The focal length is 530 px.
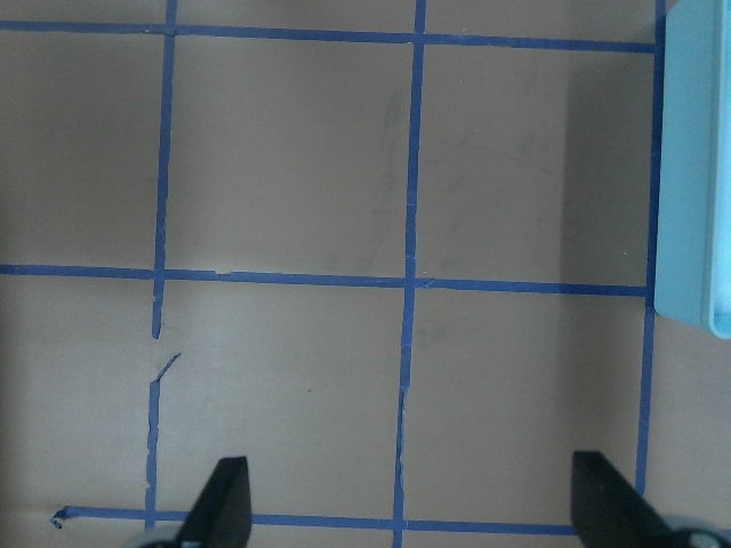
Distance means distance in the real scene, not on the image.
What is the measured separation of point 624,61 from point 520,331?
0.937ft

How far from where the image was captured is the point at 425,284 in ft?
1.72

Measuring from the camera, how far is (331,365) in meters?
0.53

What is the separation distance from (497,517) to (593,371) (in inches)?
6.85

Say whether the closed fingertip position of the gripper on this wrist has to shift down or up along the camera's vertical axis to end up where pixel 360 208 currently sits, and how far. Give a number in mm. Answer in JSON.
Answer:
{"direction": "up", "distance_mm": 122}

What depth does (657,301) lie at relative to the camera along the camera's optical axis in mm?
514

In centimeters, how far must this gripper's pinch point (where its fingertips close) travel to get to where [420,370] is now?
37.0

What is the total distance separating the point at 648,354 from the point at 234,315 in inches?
16.20

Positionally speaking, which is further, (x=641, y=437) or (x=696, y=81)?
(x=641, y=437)

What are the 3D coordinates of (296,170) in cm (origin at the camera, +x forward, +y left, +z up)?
(52.2, 7.0, 10.2)

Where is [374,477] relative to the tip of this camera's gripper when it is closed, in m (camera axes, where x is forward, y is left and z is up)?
(0.367, 0.006, -0.145)

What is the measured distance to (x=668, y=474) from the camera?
0.53 meters

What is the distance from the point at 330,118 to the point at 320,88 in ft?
0.10

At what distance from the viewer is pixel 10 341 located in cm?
52.4

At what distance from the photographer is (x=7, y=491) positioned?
52.6 cm

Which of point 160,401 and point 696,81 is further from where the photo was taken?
point 160,401

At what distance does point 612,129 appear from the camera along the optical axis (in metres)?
0.52

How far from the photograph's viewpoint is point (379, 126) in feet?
1.71

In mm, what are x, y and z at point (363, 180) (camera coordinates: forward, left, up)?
(522, 4, 92)

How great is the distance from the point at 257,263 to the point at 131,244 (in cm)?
12.4

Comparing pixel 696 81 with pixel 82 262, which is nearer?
pixel 696 81

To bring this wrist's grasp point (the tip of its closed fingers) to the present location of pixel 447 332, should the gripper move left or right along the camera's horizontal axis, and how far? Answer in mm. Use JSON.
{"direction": "right", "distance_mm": 67}

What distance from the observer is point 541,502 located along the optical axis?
528mm

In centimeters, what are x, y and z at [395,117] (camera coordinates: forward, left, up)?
(52.1, -2.7, 15.4)

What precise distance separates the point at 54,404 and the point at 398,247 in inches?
14.75
